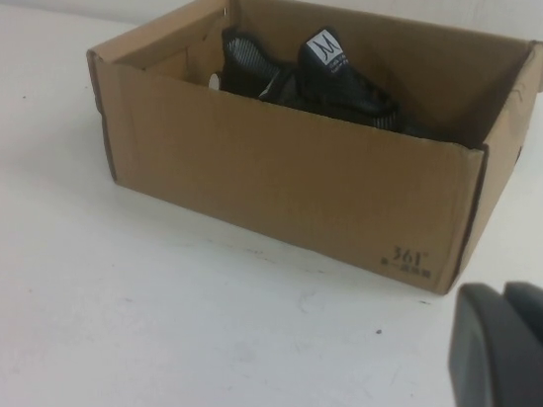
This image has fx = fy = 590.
Find the distance between the box near (287, 178) and the camera. Give it in centimeters. about 45.2cm
Which one is deeper in the image, the point at (359, 346) or the black sneaker near (327, 74)? the black sneaker near (327, 74)
What's the z-distance of the point at (346, 167) from the camera? Give it in centimeters. about 41.9cm
In this picture, how far from the camera is the point at (30, 142)? Give it in centimeters. about 60.5cm
Looking at this photo, what's the depth of the point at (370, 348)? Give it in centimeters. about 39.7cm
